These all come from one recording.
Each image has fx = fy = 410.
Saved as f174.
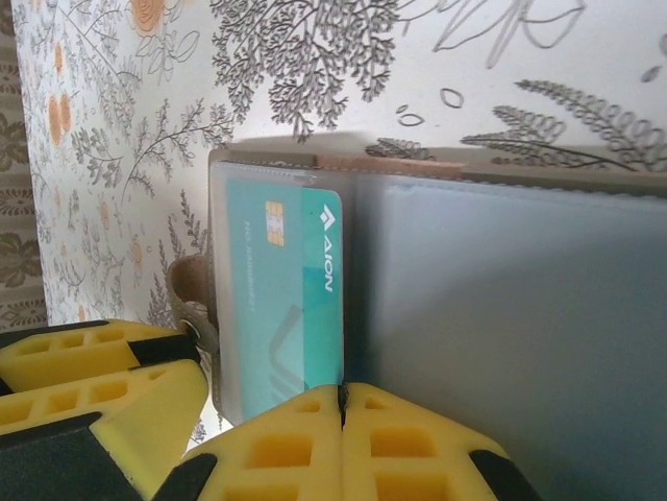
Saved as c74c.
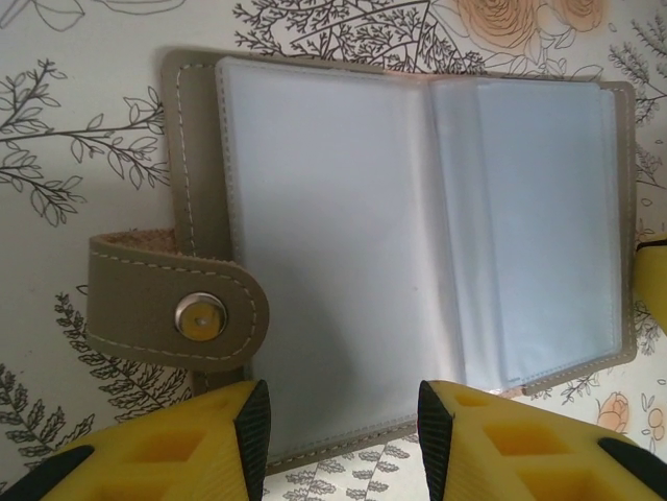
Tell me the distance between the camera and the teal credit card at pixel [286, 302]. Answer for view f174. 10.4 centimeters
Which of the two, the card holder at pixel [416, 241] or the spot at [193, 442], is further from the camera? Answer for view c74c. the card holder at pixel [416, 241]
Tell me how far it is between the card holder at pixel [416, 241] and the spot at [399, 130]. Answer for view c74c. 3.3 centimeters
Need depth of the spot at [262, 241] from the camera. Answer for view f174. 10.9 centimeters
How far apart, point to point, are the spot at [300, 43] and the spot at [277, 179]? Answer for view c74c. 3.8 centimeters
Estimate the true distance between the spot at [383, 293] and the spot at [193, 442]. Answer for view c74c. 6.2 centimeters
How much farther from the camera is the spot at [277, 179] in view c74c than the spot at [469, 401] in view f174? 2.7 centimeters
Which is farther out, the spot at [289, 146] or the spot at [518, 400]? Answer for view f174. the spot at [289, 146]
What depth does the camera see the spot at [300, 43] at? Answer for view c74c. 10.9 centimeters
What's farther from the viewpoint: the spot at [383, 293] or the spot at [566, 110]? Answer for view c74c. the spot at [566, 110]
